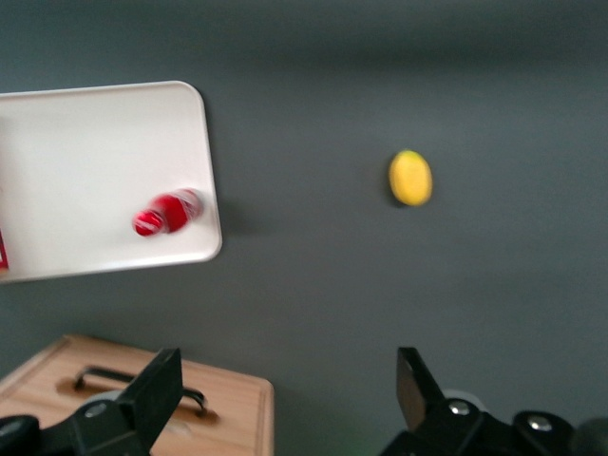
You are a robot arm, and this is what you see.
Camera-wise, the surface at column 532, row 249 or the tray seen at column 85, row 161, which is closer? The tray seen at column 85, row 161
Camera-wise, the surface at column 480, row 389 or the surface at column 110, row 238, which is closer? The surface at column 110, row 238
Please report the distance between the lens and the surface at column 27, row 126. 51.8 centimeters
